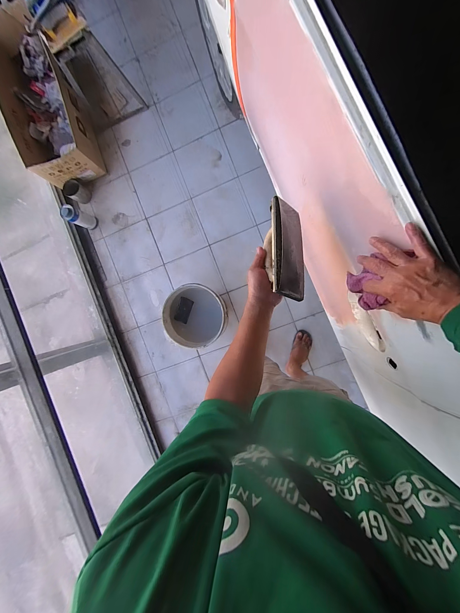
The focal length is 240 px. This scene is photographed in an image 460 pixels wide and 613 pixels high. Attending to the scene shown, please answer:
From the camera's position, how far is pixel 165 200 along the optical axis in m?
1.50

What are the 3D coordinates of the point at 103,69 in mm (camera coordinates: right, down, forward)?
(-734, -1370, 1377)

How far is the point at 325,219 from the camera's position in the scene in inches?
23.57

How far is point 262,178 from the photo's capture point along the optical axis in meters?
1.34

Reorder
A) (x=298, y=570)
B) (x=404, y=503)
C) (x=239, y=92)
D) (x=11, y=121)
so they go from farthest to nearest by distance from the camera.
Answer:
(x=11, y=121) → (x=239, y=92) → (x=404, y=503) → (x=298, y=570)

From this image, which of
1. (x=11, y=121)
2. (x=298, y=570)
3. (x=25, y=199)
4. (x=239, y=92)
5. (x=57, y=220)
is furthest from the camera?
(x=25, y=199)

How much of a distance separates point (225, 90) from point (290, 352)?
1474 mm

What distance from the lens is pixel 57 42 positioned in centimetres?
101.1

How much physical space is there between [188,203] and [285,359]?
1.12 meters

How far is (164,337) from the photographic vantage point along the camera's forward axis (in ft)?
5.08

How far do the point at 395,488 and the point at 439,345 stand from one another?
0.29 metres

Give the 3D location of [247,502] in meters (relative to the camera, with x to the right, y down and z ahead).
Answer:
(0.015, 0.164, 0.199)

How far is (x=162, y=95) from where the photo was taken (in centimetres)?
145.3

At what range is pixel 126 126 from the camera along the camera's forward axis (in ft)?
4.89

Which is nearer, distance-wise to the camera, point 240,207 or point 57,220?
point 240,207

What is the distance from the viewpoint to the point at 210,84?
1409 millimetres

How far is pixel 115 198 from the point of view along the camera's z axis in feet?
5.01

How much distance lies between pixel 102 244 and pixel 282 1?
1.46 meters

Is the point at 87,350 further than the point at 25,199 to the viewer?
No

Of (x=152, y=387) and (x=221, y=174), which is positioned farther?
(x=152, y=387)

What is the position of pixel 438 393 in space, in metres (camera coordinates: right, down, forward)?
(0.400, 0.166, 0.456)

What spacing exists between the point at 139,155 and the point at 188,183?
34.9cm

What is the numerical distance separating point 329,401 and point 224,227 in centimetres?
122.0
